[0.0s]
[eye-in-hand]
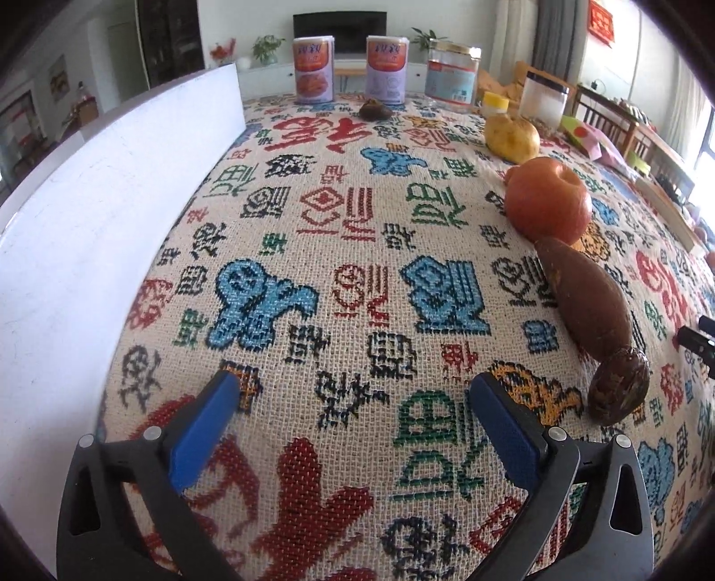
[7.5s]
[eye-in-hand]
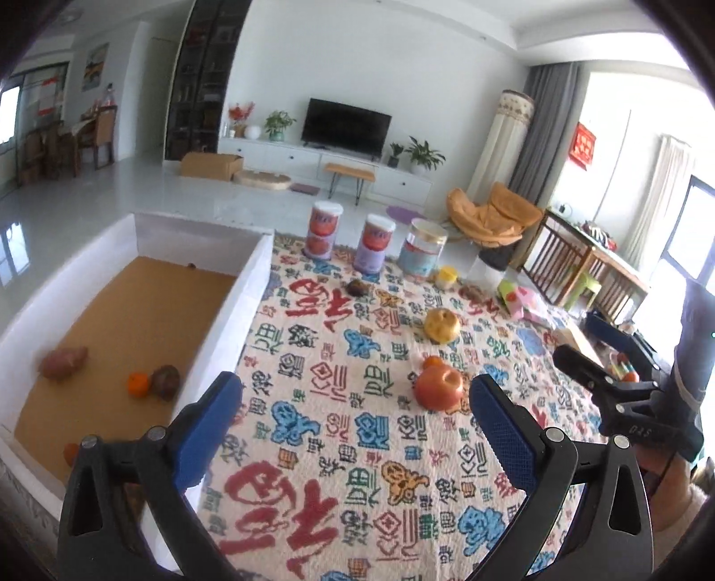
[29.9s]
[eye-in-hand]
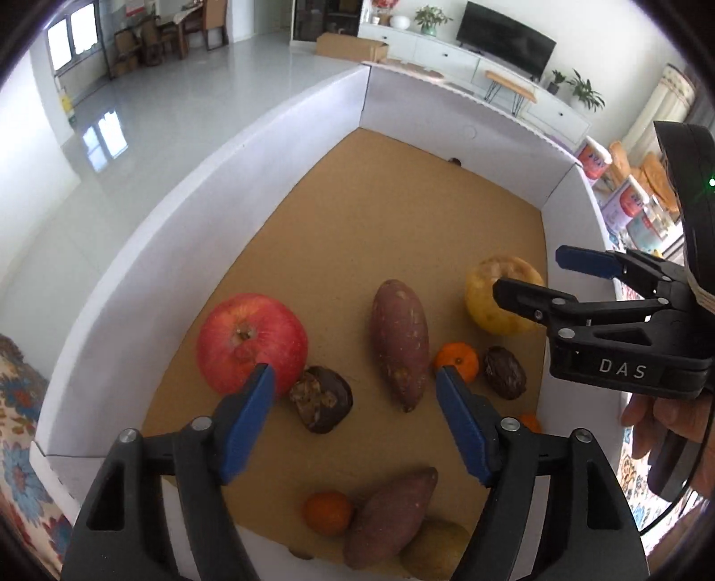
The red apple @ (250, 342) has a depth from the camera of 5.2 inches.
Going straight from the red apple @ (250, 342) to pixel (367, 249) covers 5.3 inches.
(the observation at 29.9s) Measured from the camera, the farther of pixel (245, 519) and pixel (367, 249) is pixel (367, 249).
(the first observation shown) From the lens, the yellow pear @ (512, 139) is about 8.7 inches away.
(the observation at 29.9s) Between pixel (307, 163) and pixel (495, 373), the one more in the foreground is pixel (495, 373).
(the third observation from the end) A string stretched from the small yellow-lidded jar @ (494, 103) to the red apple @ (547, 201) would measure 13.8 inches.
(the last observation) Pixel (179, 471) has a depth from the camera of 2.0 inches.
